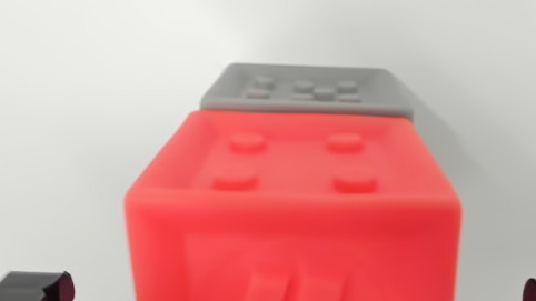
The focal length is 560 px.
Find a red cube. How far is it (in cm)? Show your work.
Location: (293, 236)
Endpoints: (132, 259), (455, 259)
Size in the image = 455 - 132 = 323 px
Real size ≈ 5.3 cm
Distance = focal length × real size / size in the image = 560 × 5.3 / 323 = 9.2 cm
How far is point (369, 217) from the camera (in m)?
0.091
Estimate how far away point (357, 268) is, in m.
0.094
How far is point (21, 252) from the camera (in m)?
0.208
